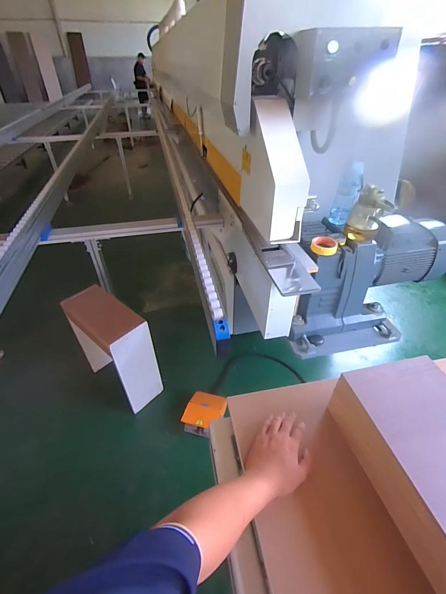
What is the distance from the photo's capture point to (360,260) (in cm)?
114.0

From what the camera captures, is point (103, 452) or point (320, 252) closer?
point (320, 252)

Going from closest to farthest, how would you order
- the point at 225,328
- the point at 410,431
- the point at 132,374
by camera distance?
1. the point at 410,431
2. the point at 225,328
3. the point at 132,374

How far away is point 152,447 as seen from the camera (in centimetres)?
149.1

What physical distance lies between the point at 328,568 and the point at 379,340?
99.8 centimetres

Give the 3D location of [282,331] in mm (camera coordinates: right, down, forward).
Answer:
(233, 137, 1153)

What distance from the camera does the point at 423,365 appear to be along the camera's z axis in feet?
1.920

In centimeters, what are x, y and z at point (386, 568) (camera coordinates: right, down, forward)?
(24.2, 40.3, 43.5)

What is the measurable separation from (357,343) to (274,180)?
0.802 metres

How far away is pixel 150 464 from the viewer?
1456 mm

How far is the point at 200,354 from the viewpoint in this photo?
175.2 centimetres

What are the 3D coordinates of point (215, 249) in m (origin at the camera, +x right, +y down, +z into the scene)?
(-0.049, -0.297, 1.824)

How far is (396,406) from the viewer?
0.517 metres

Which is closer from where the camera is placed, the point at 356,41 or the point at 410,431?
the point at 410,431

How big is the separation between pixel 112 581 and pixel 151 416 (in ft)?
4.713

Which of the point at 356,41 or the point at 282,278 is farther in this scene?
the point at 282,278

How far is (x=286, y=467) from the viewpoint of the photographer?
511 mm

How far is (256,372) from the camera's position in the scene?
1819 millimetres

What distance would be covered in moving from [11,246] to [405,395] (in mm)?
1359

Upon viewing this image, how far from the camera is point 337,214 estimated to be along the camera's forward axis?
1.197m

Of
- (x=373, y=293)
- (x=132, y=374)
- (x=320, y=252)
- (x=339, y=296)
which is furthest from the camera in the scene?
(x=373, y=293)

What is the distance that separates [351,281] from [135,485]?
137.8 centimetres

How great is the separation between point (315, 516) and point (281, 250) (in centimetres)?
79.3
